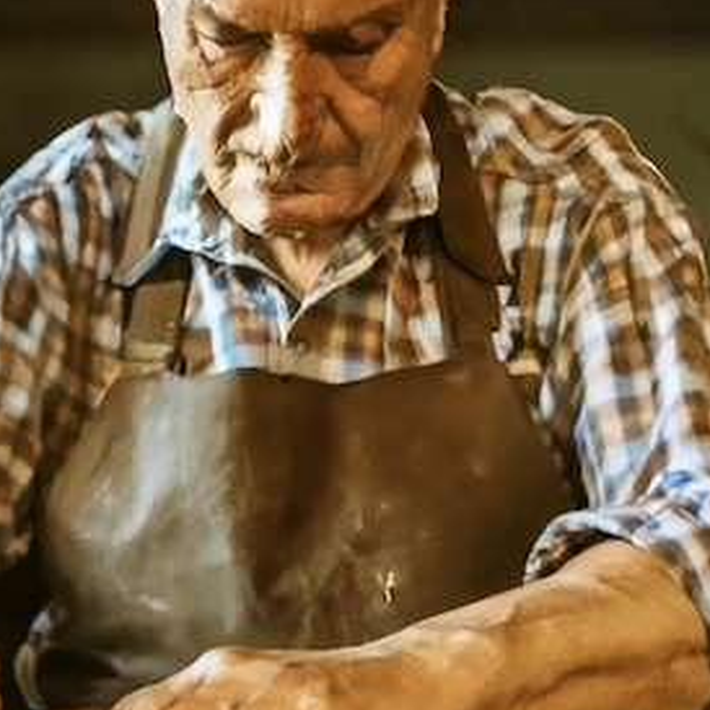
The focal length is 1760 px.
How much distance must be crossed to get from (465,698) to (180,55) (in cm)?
49

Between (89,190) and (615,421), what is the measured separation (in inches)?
17.8

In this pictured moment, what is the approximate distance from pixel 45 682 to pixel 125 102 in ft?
2.81

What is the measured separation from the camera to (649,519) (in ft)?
3.65

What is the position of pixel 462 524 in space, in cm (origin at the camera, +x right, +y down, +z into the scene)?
(7, 12, 126)

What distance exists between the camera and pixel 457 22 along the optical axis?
205cm

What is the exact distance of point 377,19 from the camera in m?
1.17

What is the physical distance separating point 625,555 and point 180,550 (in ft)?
1.10

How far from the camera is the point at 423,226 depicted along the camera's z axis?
1.35 m

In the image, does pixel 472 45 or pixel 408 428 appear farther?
pixel 472 45

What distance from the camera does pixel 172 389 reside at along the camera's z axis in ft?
4.27

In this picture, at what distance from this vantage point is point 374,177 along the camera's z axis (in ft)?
4.14

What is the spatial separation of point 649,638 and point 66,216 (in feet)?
1.89

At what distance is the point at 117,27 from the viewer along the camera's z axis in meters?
2.02

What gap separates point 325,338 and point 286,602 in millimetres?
203

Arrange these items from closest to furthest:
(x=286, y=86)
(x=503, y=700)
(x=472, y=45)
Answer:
(x=503, y=700), (x=286, y=86), (x=472, y=45)

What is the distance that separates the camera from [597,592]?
3.45ft

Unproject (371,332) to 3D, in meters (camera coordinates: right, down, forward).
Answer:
(0.01, -0.02, 1.32)

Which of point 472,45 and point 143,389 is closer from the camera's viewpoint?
point 143,389

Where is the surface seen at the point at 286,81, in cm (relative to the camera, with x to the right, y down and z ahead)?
(-5, -18, 117)

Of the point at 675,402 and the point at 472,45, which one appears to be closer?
the point at 675,402

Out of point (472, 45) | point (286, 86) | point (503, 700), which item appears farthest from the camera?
point (472, 45)

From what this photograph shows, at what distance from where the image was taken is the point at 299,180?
48.0 inches
